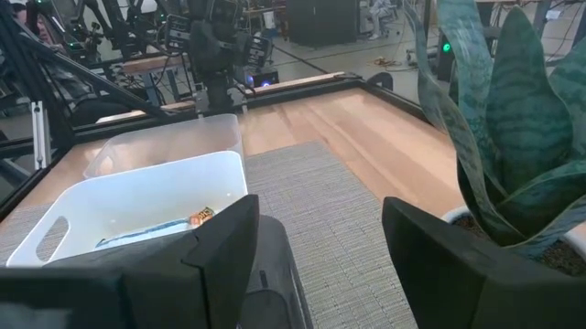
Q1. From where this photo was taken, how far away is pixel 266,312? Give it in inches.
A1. 10.0 in

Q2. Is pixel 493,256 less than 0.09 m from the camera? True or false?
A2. true

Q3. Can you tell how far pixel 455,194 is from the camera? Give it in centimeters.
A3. 37.3 cm

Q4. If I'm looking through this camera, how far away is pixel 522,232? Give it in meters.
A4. 0.177 m

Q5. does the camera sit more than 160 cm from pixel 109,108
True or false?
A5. false

